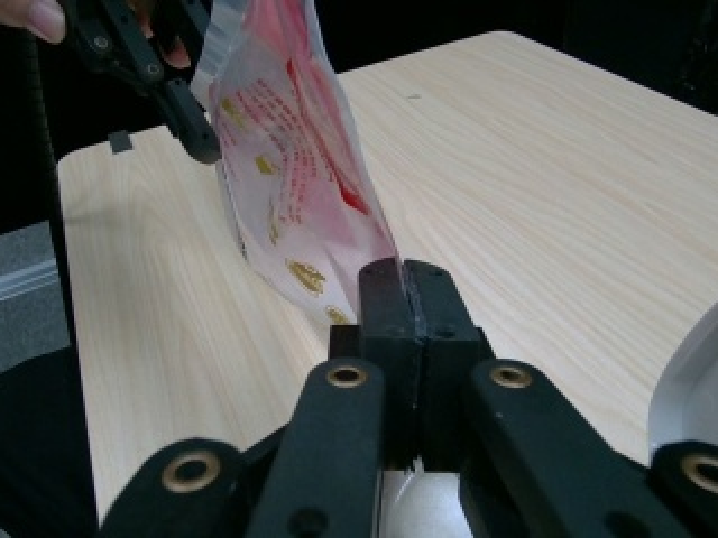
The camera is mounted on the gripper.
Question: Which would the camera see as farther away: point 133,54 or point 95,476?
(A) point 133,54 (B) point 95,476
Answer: (B)

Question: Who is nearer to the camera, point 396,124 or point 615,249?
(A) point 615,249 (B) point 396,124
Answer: (A)

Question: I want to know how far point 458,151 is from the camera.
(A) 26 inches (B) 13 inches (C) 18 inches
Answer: (C)

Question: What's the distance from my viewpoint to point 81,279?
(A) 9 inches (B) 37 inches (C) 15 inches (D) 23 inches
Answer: (C)

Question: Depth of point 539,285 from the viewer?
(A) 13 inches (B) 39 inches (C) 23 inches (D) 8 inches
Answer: (A)

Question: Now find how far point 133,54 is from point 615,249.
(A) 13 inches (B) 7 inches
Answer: (A)

